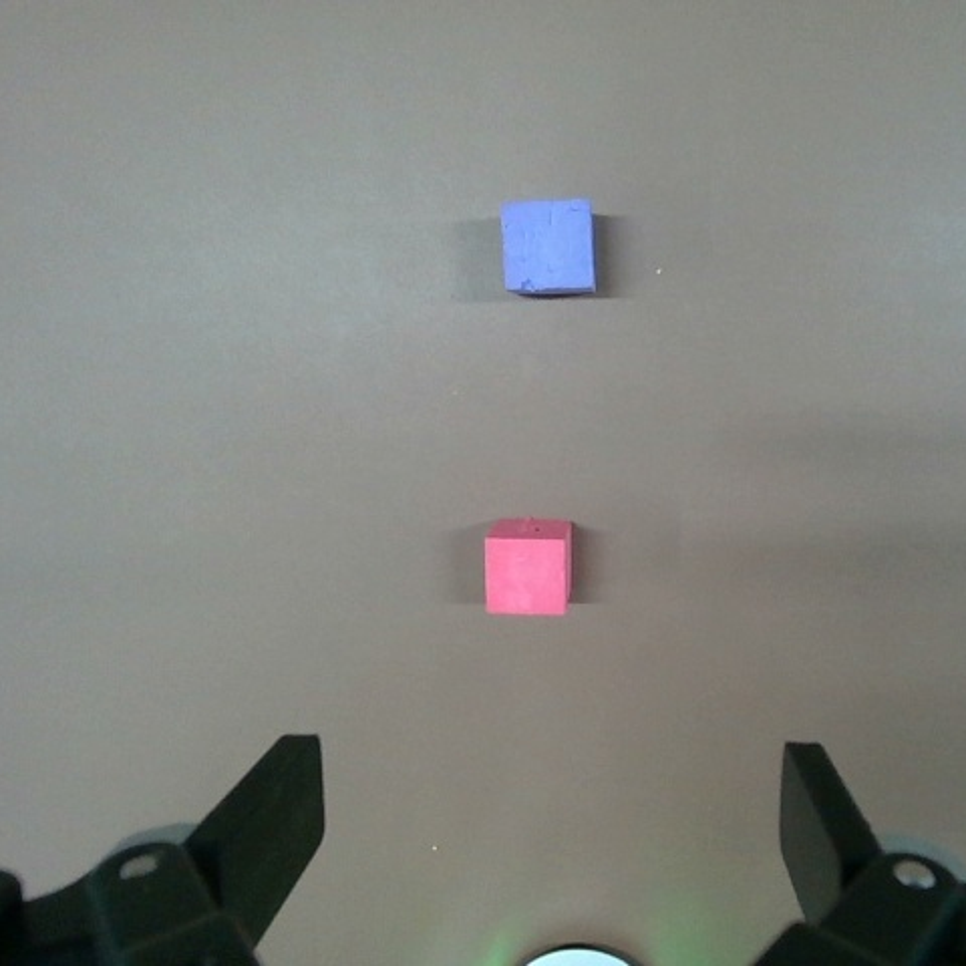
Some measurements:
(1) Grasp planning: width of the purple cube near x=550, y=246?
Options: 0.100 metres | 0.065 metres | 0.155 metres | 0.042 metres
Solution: 0.065 metres
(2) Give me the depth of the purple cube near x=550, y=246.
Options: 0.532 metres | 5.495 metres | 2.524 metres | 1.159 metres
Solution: 0.532 metres
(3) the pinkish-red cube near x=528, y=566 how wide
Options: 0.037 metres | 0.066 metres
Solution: 0.066 metres
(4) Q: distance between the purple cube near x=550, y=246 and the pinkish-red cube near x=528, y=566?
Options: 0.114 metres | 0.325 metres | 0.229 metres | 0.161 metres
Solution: 0.229 metres
